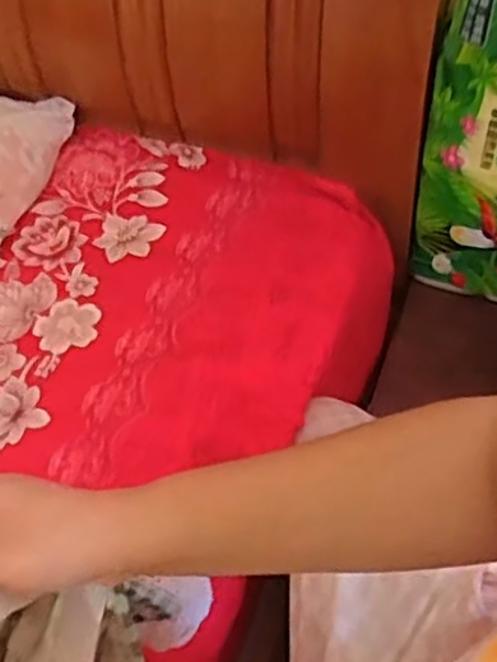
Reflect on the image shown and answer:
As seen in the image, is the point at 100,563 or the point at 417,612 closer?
the point at 100,563

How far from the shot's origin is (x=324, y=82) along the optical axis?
909mm

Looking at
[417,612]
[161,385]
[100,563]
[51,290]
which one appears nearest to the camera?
[100,563]

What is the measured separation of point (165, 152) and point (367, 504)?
2.220ft

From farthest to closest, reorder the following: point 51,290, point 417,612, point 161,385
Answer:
point 51,290, point 161,385, point 417,612

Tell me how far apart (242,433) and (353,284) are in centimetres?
23.5

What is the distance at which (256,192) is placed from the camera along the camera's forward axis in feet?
3.192

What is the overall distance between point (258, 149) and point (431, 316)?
1.043ft

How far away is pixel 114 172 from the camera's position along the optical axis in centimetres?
100.3

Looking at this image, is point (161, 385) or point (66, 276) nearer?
point (161, 385)

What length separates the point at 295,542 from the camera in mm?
449

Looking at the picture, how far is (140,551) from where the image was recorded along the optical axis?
0.432 meters

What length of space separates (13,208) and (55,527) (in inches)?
24.24

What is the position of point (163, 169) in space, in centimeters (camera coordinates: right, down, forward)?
(-10.6, -20.4, 99.4)

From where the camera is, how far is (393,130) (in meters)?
0.930

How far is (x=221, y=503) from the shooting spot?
17.24 inches

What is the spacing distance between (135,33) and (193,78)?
83mm

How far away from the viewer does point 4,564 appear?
427 millimetres

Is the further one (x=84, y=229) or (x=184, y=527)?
(x=84, y=229)

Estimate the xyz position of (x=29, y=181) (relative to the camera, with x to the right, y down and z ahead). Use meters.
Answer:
(-0.264, -0.183, 0.972)

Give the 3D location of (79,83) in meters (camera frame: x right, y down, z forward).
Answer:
(-0.210, -0.311, 0.988)

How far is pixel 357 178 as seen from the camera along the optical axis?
0.995m

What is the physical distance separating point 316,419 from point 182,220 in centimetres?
30.7
